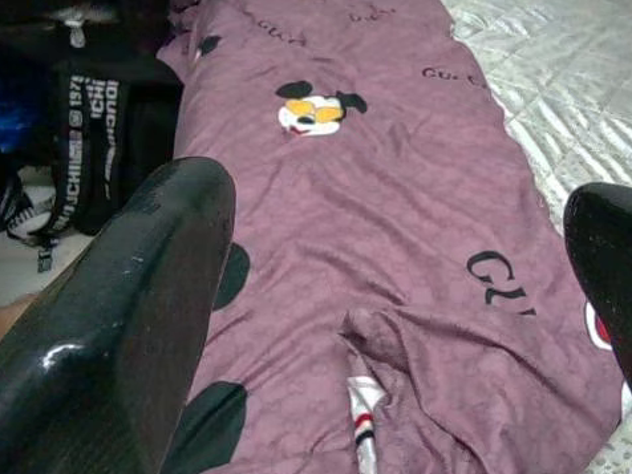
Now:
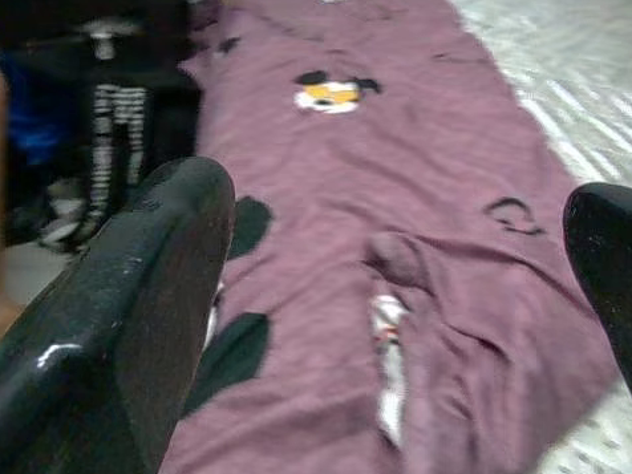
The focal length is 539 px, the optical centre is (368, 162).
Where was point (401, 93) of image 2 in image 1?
[386, 115]
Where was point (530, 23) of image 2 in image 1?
[522, 28]
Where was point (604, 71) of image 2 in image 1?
[594, 90]
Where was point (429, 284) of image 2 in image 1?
[407, 365]
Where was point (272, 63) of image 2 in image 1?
[254, 70]
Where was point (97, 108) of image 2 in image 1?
[69, 100]
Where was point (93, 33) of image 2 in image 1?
[63, 21]
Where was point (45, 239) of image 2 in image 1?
[15, 230]
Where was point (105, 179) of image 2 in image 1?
[77, 174]
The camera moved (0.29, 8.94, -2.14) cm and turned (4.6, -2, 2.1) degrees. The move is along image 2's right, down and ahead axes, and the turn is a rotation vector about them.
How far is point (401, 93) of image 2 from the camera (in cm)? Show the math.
Same point in image 1: (386, 115)
Lens distortion: small
With the camera's turn undone = (386, 115) rotated by (-4.6, 2, -2.1) degrees = (404, 157)
Disparity in y = 157 - 93 = 64 px
Pixels from centre = 157 - 162 = -5 px
Depth = (focal length * move down - pixels from centre * move ahead) / disparity = (539 * 8.94 - (-5) * (-2.14)) / 64 = (4818.66 - 10.7) / 64 = 4807.96 / 64 = 75.1 cm
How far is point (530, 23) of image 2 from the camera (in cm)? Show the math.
Same point in image 1: (522, 28)
Lens distortion: small
With the camera's turn undone = (522, 28) rotated by (-4.6, 2, -2.1) degrees = (536, 66)
Disparity in y = 66 - 23 = 43 px
Pixels from centre = 66 - 162 = -96 px
Depth = (focal length * move down - pixels from centre * move ahead) / disparity = (539 * 8.94 - (-96) * (-2.14)) / 43 = (4818.66 - 205.44) / 43 = 4613.22 / 43 = 107.3 cm
